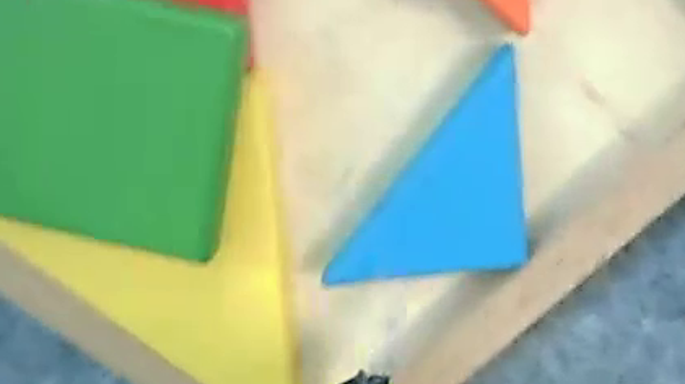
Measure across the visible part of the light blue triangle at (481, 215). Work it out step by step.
Real size ≈ 2.3 cm
Endpoints: (412, 159), (526, 251)
Apparent size = √((526 - 412)² + (251 - 159)²) = 146 px
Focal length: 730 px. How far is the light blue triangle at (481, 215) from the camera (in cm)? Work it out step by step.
Distance = focal length · real size / apparent size = 730 · 2.3 / 146 = 11.5 cm
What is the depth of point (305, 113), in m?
0.115
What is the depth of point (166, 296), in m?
0.121
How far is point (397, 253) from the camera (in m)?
0.118
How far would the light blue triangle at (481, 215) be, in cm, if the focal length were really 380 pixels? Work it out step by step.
Distance = focal length · real size / apparent size = 380 · 2.3 / 146 = 6.0 cm
